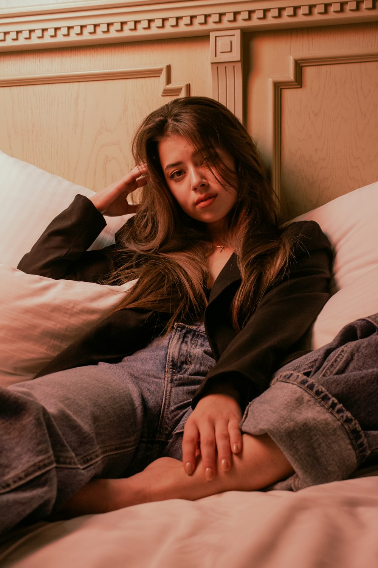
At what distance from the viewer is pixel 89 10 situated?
4.63 feet

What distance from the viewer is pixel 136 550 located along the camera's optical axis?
442mm

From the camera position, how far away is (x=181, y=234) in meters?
1.31

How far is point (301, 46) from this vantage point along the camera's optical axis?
1.35 m

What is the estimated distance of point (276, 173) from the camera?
1.39 metres

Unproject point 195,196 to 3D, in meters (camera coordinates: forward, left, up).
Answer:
(1.19, -0.02, 0.21)

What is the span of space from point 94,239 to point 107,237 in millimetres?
106

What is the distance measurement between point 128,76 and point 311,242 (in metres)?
0.79

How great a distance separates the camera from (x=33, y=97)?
1526mm

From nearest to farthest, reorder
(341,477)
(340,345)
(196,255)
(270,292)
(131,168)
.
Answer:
(341,477)
(340,345)
(270,292)
(196,255)
(131,168)

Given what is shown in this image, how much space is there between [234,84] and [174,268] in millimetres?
593

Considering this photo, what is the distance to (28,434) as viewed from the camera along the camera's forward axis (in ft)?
1.73

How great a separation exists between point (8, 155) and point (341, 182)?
99 cm

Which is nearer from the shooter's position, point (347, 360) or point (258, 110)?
point (347, 360)

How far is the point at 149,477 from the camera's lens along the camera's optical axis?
651mm

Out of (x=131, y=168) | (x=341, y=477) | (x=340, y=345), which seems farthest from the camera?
(x=131, y=168)

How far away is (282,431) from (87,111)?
121 cm

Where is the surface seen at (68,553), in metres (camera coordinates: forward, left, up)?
(0.45, 0.11, -0.25)

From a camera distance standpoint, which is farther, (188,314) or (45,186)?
(45,186)

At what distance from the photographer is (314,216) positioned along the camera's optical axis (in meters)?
1.25

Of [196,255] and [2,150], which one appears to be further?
[2,150]

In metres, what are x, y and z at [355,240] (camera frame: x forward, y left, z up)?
(1.07, -0.37, 0.10)

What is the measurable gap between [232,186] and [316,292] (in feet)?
1.22
